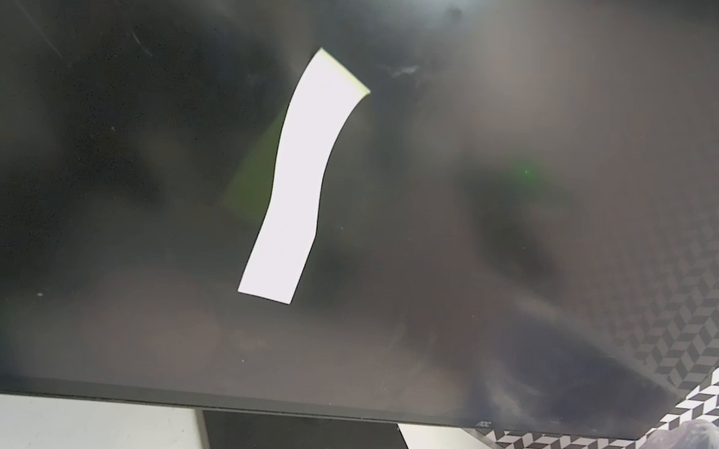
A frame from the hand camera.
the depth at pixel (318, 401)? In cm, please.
21.5 centimetres
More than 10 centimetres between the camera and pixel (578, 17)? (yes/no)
yes
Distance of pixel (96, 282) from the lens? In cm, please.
13.4 centimetres
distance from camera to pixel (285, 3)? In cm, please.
12.1 centimetres
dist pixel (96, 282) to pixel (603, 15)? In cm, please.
20.4 centimetres
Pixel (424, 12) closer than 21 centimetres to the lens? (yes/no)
yes
